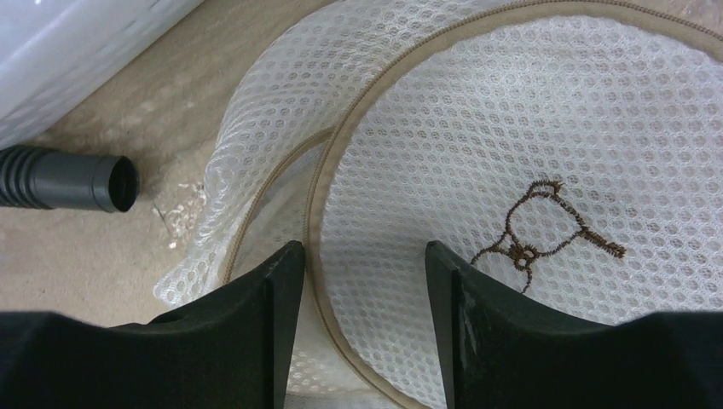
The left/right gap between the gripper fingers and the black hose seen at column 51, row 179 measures 12 cm to the left.
